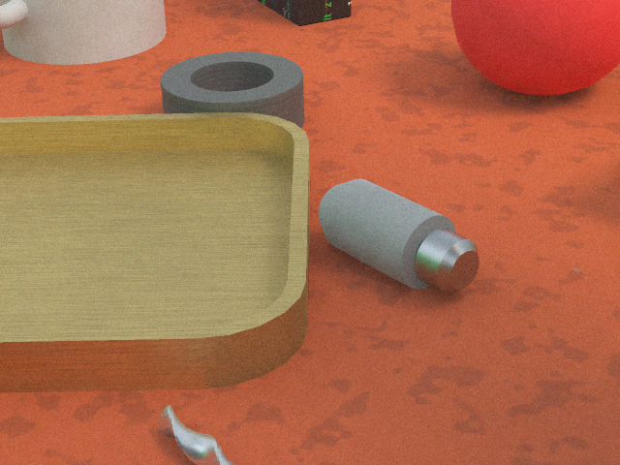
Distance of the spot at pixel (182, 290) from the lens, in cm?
From the lens, the spot at pixel (182, 290) is about 34.6cm away.
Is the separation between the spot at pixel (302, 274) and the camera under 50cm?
Yes.
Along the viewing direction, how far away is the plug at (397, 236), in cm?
The plug at (397, 236) sits 33.8cm from the camera.
